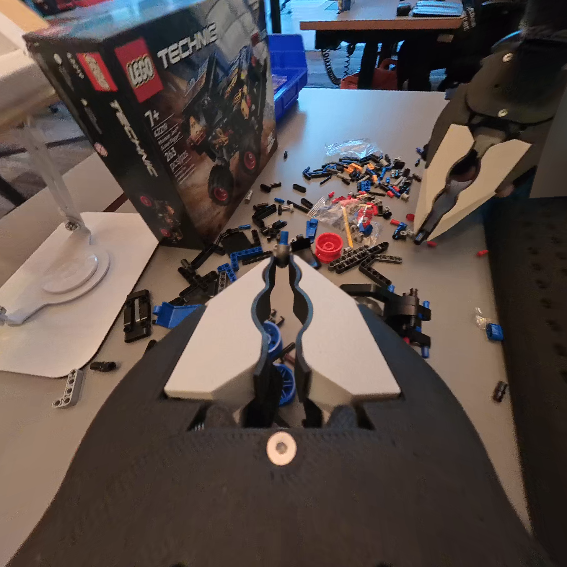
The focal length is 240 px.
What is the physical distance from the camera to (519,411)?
0.176 metres

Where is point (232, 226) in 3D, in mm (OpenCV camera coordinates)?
(-69, -78, 324)

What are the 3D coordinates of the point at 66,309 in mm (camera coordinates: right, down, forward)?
(-240, 28, 263)

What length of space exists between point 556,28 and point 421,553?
287 mm

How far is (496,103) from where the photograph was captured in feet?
0.661

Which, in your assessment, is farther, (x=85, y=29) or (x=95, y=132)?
(x=95, y=132)

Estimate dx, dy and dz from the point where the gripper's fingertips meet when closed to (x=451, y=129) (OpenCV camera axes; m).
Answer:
(0.156, -0.127, 0.069)

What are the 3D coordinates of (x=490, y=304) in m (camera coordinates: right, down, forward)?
(0.202, 0.020, 0.232)

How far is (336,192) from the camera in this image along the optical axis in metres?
0.348

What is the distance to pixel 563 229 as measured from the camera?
0.825ft

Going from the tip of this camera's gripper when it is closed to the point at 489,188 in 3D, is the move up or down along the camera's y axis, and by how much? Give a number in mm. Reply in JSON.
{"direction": "up", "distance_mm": 69}

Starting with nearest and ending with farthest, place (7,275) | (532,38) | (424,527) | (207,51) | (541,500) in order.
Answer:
(424,527) < (541,500) < (532,38) < (207,51) < (7,275)

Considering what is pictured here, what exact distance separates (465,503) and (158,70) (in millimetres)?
279

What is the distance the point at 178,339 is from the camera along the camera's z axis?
0.260 feet

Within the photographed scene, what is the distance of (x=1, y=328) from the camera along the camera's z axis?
0.255 meters

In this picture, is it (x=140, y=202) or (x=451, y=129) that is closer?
(x=451, y=129)

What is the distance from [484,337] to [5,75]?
435mm

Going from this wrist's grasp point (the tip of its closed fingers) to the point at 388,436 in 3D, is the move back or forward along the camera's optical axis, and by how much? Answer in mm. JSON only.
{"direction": "back", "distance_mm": 97}

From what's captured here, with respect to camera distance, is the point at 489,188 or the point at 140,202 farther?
the point at 140,202

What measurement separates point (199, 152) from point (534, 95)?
0.293 metres

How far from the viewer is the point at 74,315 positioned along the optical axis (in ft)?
0.847

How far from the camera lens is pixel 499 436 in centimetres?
17.3

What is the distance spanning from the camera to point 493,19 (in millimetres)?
1204

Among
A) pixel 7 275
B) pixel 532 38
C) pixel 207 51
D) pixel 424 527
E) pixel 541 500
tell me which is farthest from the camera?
pixel 7 275

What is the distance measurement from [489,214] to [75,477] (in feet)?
1.291

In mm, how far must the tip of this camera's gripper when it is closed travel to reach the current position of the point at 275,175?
282

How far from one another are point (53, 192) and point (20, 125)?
78mm
